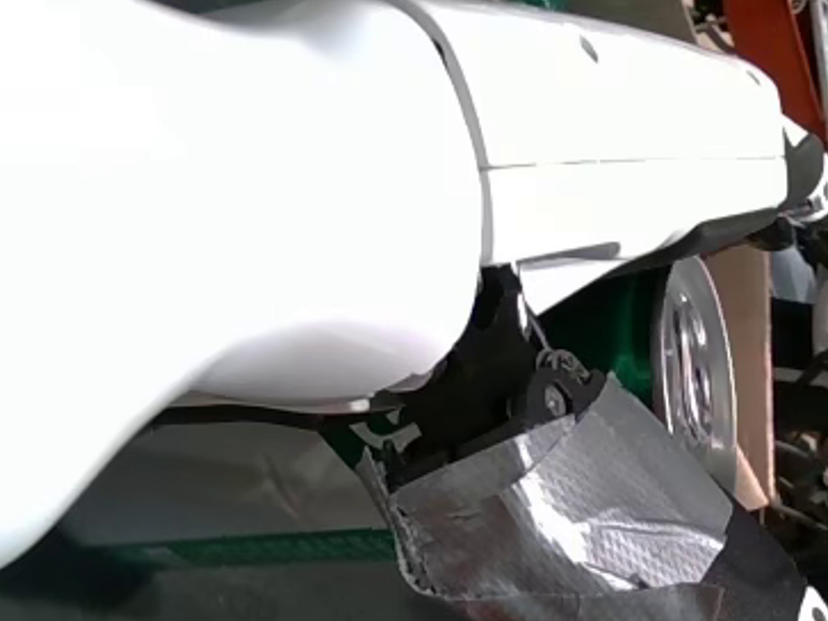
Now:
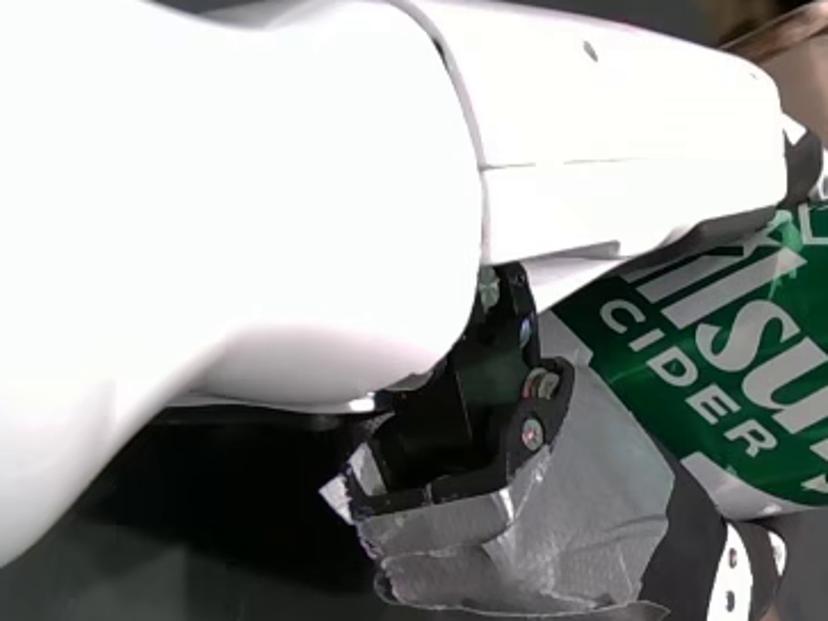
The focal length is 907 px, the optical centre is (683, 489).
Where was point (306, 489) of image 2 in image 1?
hidden
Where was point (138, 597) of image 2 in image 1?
out of view
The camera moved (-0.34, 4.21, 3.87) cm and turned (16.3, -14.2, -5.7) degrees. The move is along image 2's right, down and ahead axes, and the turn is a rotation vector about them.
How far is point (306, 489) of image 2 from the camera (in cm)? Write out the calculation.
Match in image 1: hidden, so can't triangulate
Depth ≈ 17.5 cm
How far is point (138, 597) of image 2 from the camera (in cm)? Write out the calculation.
Match in image 1: out of view, so can't triangulate
Depth ≈ 14.2 cm
